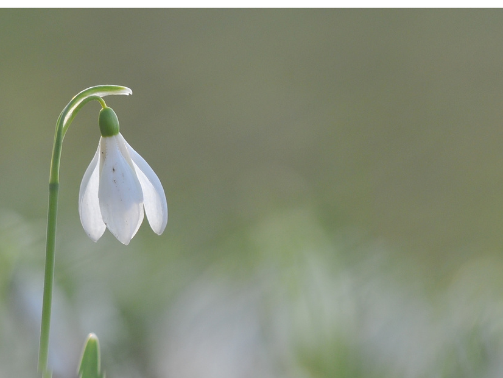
What would a ruler say the white snowdrop bloom at column 119, row 188 is, lengthwise? Taking its longest dimension, the white snowdrop bloom at column 119, row 188 measures about 2.6 centimetres.
What's the camera depth reading for the white snowdrop bloom at column 119, row 188? The distance between the lens and the white snowdrop bloom at column 119, row 188 is 15.2 centimetres.
Tell me the distance from the camera to the green stem at column 50, row 241. The green stem at column 50, row 241 has a depth from the camera of 14.9 centimetres.
What's the camera's distance to the curved flower stalk at column 111, row 220? The curved flower stalk at column 111, row 220 has a depth from the camera of 15.2 centimetres.
Teleop here, how wide is the white snowdrop bloom at column 119, row 188 so I can set the jaws? To fit around the white snowdrop bloom at column 119, row 188, the fingers should spread 1.5 centimetres.
